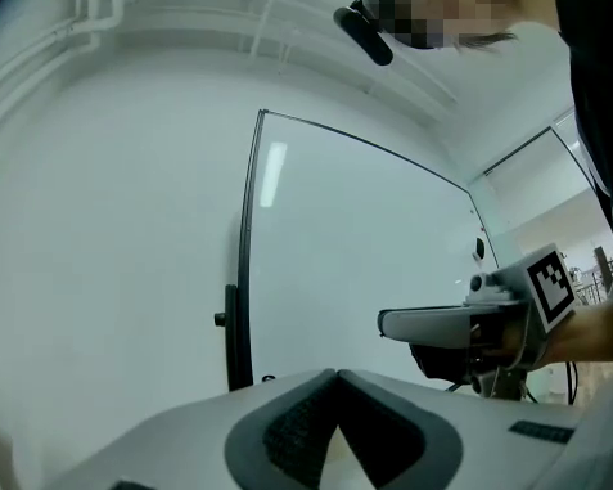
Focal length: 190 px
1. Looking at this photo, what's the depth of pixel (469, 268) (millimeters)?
It's 594 millimeters away.
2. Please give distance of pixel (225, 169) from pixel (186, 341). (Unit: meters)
~0.385 meters
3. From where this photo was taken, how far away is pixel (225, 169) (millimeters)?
It's 465 millimeters away.
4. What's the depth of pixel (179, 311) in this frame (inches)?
Looks like 11.5 inches.
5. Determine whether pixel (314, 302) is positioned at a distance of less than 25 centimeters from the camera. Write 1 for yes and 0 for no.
0
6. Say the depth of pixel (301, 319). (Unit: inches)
Depth: 13.3 inches.
